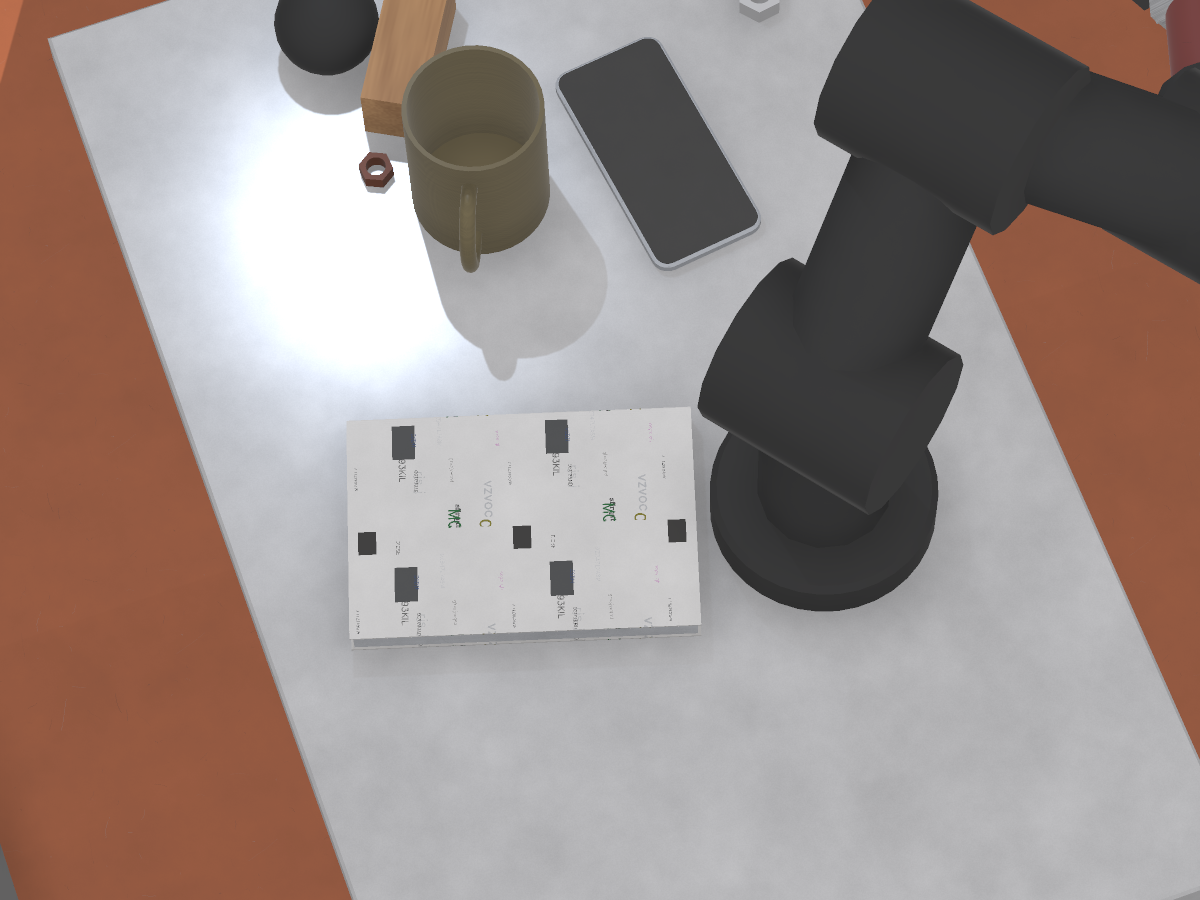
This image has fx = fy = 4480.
Q: Straight-line distance, the book @ x=522, y=528 to the mug @ x=476, y=150? Round it.
A: About 0.3 metres.
Q: How far off is the point at x=1174, y=150 from whoever took this picture? Round it.
A: About 2.5 metres.
Q: What's the z-distance of the nut @ x=372, y=161 from the camera? Round it.
A: About 2.8 metres.
Q: How much distance separates the camera from the phone @ x=658, y=154? Round it.
A: About 2.8 metres.
Q: When you look at this photo, can you tell me which of the two, the point at x=1060, y=231 or the point at x=728, y=121, is positioned farther away from the camera that took it?
A: The point at x=1060, y=231.
Q: For this image, is the book @ x=522, y=528 less than 5 metres away from the camera? Yes or no?
A: Yes.
